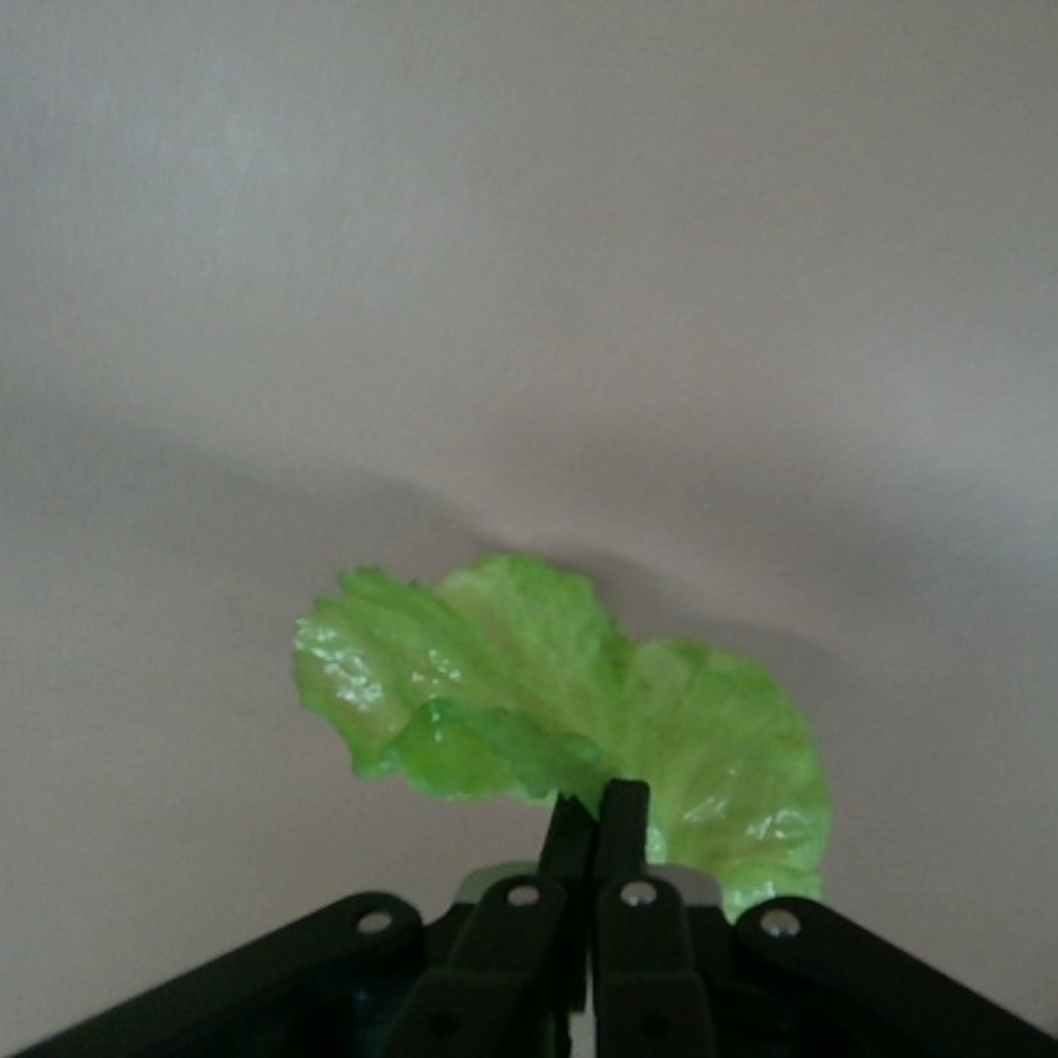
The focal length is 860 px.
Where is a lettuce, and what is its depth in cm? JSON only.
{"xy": [494, 682], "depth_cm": 17.7}
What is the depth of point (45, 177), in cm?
24.9
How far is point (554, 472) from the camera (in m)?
0.289
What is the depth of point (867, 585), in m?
0.314
